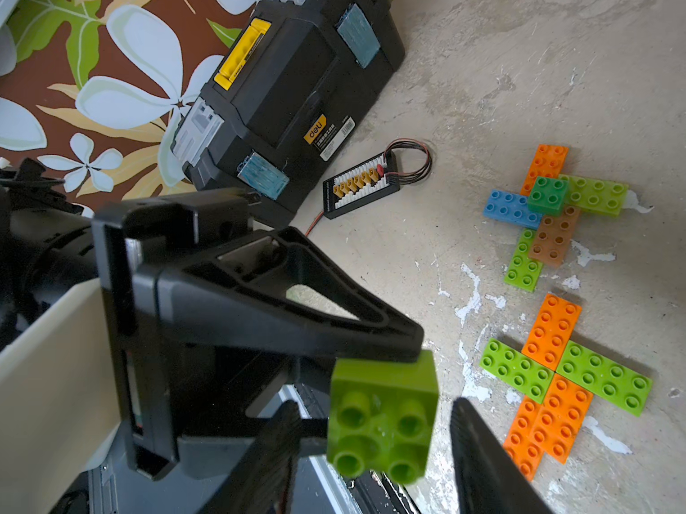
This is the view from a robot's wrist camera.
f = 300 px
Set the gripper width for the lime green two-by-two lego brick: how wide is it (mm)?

It measures about 31 millimeters.

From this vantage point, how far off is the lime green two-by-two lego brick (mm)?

89 millimeters or so.

